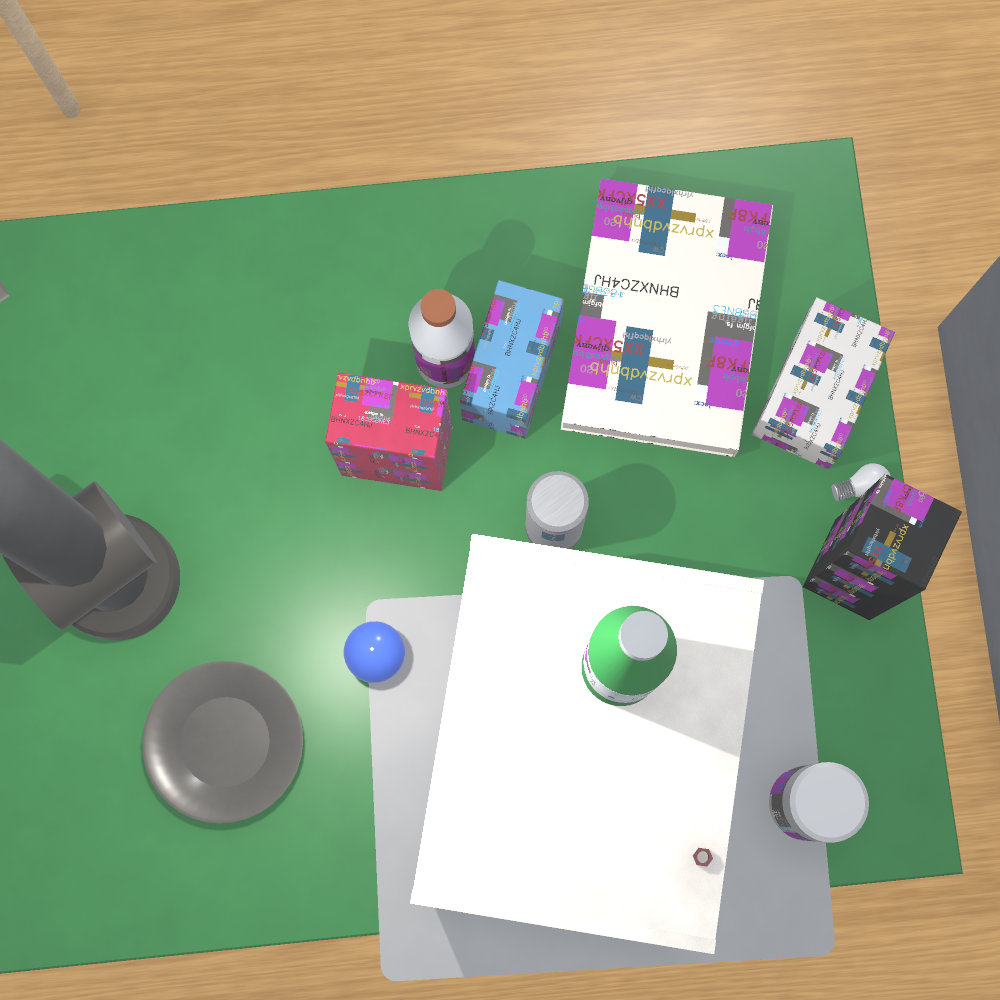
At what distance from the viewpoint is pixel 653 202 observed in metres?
1.58

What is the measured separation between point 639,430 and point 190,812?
1.754ft

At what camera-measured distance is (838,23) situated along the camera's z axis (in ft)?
8.14

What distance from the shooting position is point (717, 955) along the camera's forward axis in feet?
4.86

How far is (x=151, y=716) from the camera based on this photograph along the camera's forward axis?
1509 mm

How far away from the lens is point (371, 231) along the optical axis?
1.61m

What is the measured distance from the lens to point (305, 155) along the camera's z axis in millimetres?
2446

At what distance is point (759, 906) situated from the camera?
1.49 metres

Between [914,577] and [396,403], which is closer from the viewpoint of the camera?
[914,577]

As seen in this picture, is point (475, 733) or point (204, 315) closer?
point (475, 733)

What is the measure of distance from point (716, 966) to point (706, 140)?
1.17m

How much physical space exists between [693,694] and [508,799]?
162 millimetres

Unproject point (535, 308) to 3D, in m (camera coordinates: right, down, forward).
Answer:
(0.032, -0.174, 1.515)

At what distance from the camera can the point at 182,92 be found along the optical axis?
8.090 ft

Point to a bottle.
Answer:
(442, 338)

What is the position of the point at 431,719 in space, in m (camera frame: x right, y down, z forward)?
(-0.063, 0.200, 1.522)

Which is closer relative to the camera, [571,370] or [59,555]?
[59,555]

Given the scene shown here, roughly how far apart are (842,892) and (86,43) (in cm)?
163.6
